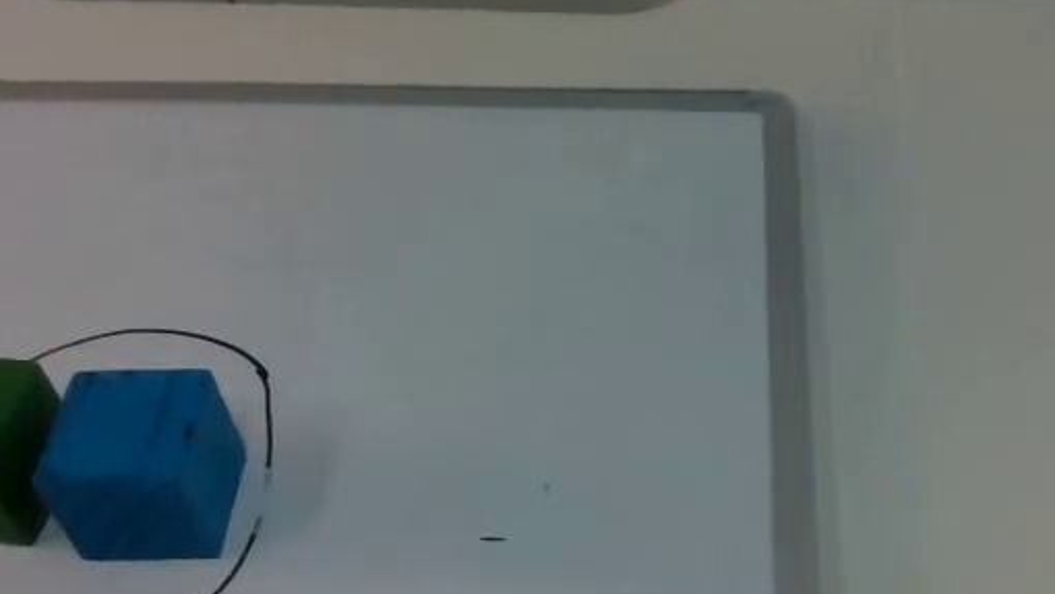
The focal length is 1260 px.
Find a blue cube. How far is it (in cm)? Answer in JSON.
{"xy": [139, 470], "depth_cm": 42.0}
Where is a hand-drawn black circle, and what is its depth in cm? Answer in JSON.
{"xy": [162, 332], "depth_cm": 53.6}
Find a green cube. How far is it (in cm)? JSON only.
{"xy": [38, 410], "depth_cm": 45.5}
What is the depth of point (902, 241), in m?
0.573
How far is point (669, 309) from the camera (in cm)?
54.1
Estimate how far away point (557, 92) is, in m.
0.643
